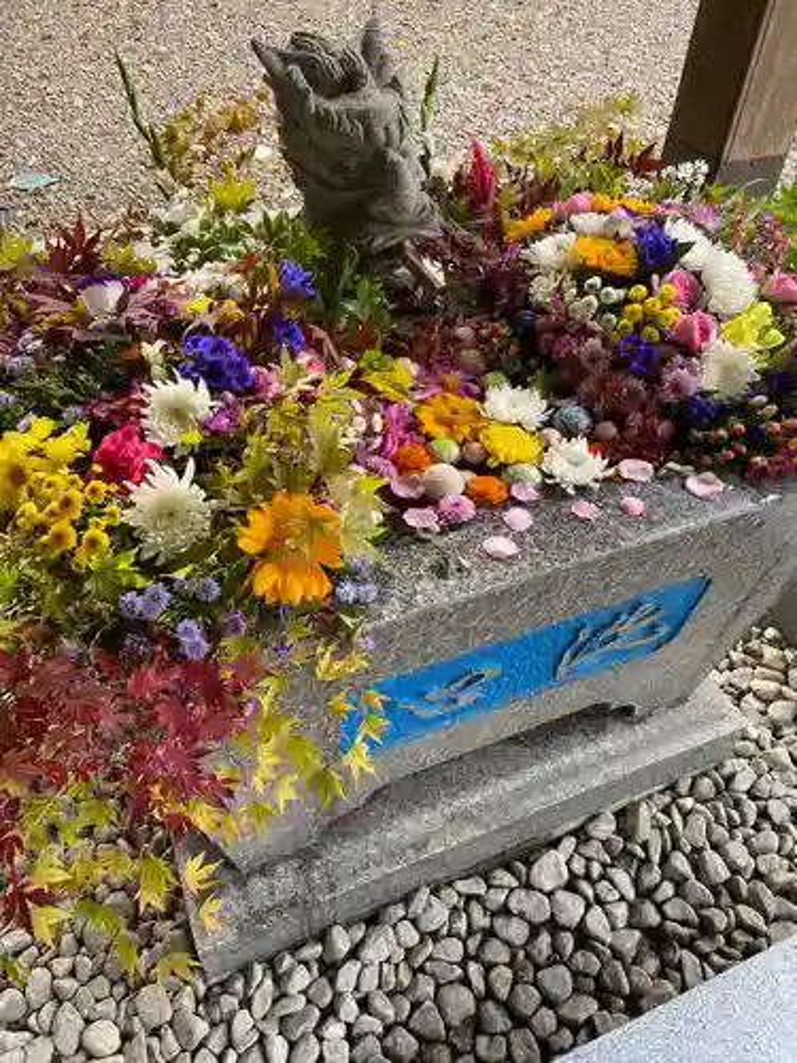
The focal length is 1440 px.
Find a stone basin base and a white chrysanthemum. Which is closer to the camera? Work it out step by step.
Stone basin base: at (460, 821), depth ≈ 183.5 cm
White chrysanthemum: at (168, 513), depth ≈ 138.5 cm
Compare the depths: 138.5 < 183.5
Closer to the camera: white chrysanthemum
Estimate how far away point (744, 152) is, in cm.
221.2
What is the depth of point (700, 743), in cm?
198.3
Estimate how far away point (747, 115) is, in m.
2.145
